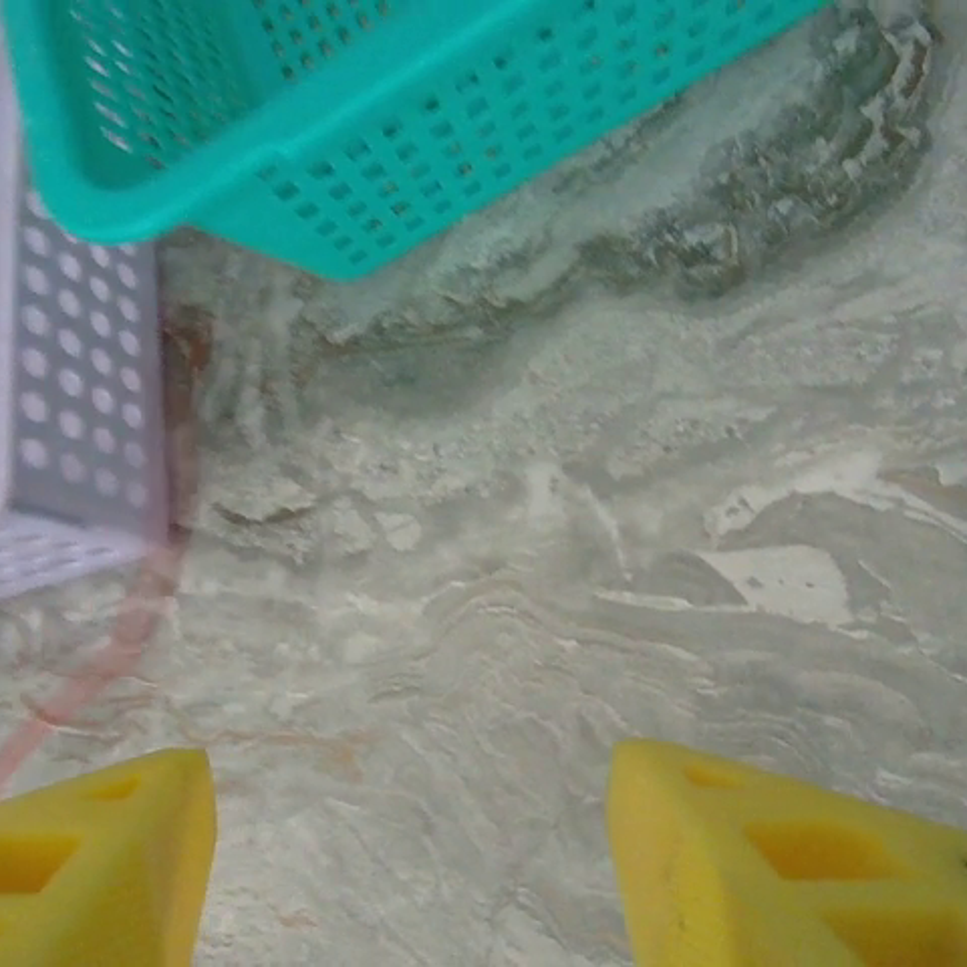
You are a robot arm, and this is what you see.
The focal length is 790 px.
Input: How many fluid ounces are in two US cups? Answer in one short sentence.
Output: Two US cups equal 16 US fluid ounces.
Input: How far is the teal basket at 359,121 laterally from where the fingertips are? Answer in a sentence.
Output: Laterally, the teal basket at 359,121 lies away from the gripper tips by 1.0cm left.
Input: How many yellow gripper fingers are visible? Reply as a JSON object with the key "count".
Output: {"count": 2}
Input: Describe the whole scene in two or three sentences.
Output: Two plastic containers with perforated sides, one teal and one pale lavender, sit near the top and left of a marbled surface with swirling grey, green and white patterns. Two yellow gripper fingers reach in from the bottom corners, with open surface between them.
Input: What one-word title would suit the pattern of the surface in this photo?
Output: Marbled
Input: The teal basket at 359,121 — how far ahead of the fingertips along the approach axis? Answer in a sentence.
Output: Along the gripper's pointing direction, the teal basket at 359,121 lies ahead of the fingertips by 11.6cm.
